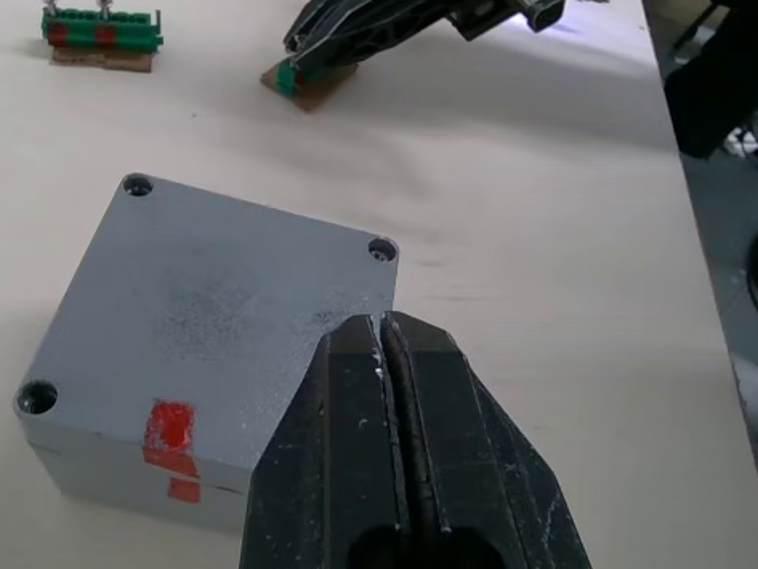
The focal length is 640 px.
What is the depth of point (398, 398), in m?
0.074
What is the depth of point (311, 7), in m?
0.277
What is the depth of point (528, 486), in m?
0.063
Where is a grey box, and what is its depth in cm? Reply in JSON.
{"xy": [197, 308], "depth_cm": 15.3}
